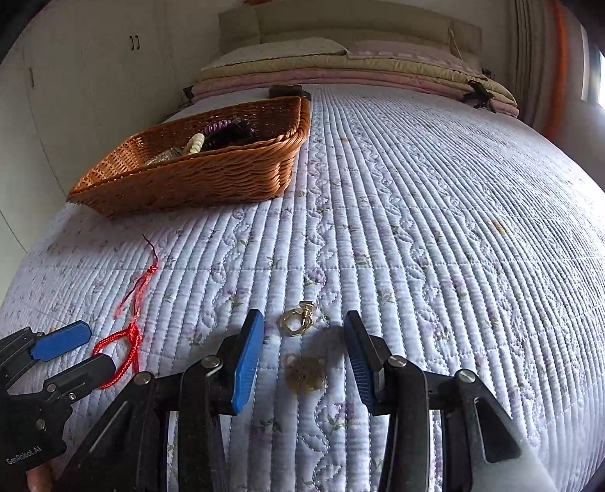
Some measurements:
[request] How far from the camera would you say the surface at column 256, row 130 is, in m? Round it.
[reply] I'd say 0.29 m.
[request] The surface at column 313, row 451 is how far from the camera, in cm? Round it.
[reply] 8 cm or so.
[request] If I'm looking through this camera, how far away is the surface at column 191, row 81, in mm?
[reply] Approximately 1468 mm.
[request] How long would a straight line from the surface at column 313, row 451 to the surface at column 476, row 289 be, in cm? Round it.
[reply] It comes to 14 cm.
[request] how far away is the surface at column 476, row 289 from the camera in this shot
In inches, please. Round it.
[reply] Depth: 5 in.
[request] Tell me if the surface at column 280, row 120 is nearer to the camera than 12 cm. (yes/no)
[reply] no
